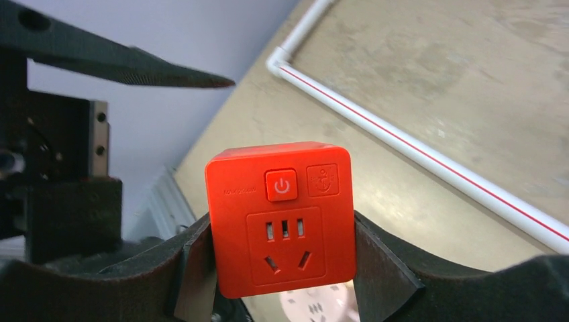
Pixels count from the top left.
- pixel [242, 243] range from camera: 11.5 centimeters
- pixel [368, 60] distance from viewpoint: 47.0 centimeters
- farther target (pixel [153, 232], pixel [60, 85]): pixel [153, 232]
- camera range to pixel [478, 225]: 31.8 centimeters
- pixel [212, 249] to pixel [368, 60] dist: 43.6 centimeters
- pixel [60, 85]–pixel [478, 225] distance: 65.6 centimeters
